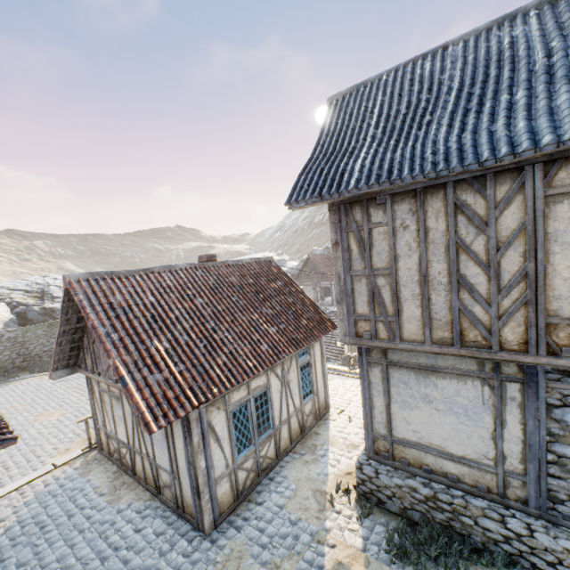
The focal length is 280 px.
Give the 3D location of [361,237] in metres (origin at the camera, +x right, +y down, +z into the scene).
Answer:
(1.49, -0.93, 5.58)

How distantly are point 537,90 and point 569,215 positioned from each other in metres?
2.05

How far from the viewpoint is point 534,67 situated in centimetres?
454

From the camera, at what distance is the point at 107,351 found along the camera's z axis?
597cm

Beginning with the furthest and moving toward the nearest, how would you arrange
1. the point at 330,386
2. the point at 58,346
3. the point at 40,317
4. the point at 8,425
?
the point at 40,317
the point at 330,386
the point at 58,346
the point at 8,425

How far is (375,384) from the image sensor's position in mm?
6457

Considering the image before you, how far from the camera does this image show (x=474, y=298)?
4613 mm

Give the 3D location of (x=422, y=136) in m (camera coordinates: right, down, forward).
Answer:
(2.37, -2.55, 4.90)

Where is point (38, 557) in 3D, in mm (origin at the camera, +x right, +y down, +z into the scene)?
(-5394, 5959, 6242)

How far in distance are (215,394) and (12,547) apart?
588 cm

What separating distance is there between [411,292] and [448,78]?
4178mm

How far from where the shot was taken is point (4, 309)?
22.8 m

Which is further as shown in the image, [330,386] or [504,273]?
[330,386]

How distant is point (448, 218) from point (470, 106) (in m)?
2.03

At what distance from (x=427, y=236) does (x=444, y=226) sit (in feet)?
0.95

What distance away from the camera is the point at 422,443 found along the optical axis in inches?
237

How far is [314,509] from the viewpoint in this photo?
6.70 m

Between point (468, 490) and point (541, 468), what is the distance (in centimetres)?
138

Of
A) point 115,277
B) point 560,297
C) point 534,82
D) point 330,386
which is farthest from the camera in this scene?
point 330,386

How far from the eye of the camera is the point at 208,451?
6355 mm

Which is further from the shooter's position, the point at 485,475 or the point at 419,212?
the point at 485,475

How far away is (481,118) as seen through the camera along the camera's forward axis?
4.54 metres
